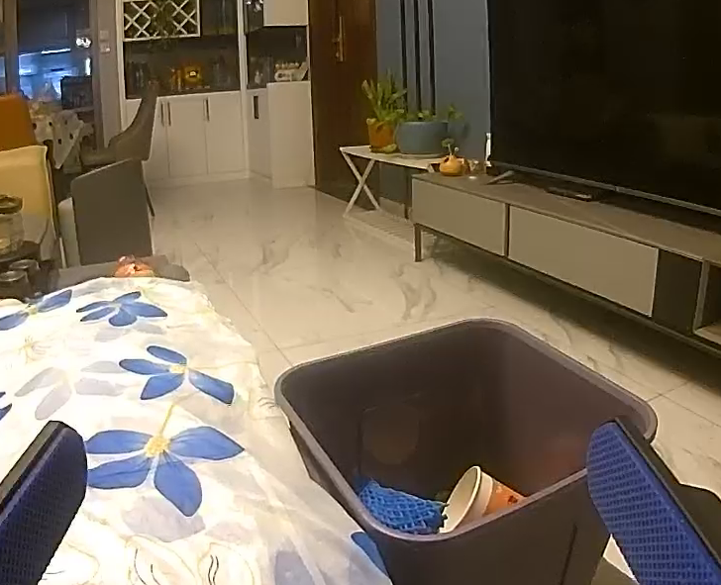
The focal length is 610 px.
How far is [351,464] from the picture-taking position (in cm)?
53.0

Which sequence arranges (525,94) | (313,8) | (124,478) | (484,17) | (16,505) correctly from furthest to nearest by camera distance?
(313,8) → (484,17) → (525,94) → (124,478) → (16,505)

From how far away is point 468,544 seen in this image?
1.041 feet

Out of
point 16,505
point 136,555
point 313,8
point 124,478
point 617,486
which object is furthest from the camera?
point 313,8

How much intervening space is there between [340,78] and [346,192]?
2.732ft

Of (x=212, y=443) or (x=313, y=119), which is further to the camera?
(x=313, y=119)

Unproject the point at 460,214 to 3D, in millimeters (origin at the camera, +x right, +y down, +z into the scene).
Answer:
(376, -293, 2277)

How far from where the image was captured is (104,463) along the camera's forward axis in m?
0.343

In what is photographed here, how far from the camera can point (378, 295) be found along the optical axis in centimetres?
228.1

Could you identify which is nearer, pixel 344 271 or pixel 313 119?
pixel 344 271

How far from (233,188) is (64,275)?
352.2 cm

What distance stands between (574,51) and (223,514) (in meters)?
1.980

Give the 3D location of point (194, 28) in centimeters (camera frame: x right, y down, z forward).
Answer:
(-139.1, -222.5, 468.8)

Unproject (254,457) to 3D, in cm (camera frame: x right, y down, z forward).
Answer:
(-6.5, 10.2, 36.4)

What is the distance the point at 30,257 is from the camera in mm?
1117

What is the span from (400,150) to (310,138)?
198.5 cm

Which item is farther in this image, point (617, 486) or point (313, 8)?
point (313, 8)

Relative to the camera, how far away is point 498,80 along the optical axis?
226.0 cm

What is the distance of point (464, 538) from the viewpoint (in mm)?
313

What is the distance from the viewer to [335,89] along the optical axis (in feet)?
13.913

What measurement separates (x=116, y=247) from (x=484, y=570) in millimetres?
2136

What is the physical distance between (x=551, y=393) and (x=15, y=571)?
48.2 cm

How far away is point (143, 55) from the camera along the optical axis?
4.604m
